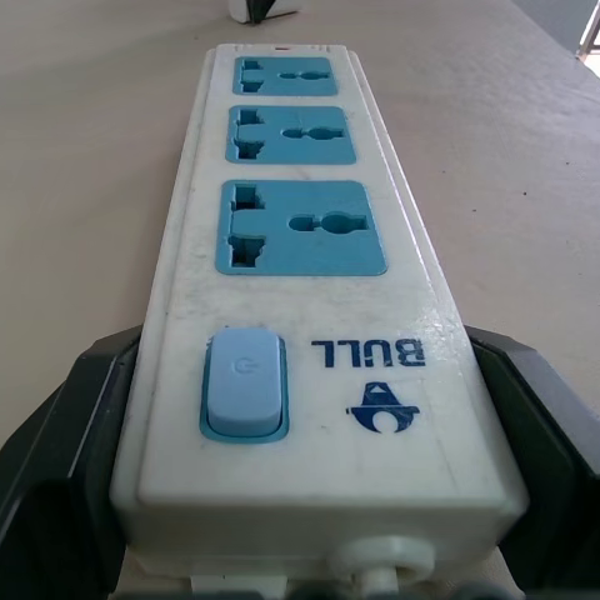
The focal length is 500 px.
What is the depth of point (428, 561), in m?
0.068
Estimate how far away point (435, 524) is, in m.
0.065
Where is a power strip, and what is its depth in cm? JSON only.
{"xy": [314, 436], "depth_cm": 7.0}
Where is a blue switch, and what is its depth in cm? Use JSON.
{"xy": [244, 399], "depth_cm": 7.0}
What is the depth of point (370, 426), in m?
0.071
